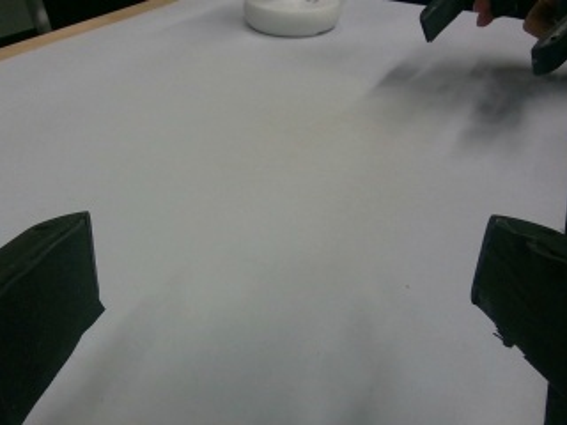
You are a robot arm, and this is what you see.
> depth of the point at (307, 153) relative to the point at (69, 200), how much more
(in cm) Digits only.
5.1
> depth of the point at (530, 151) relative to the point at (0, 337), how much more
(in cm) Digits only.
23.5
> depth of the point at (279, 18) relative to the point at (133, 114), how much more
(in cm) Digits only.
12.6
> Along the viewing direction, how far away is the point at (69, 330)? (in cm) Digits only.
7.6
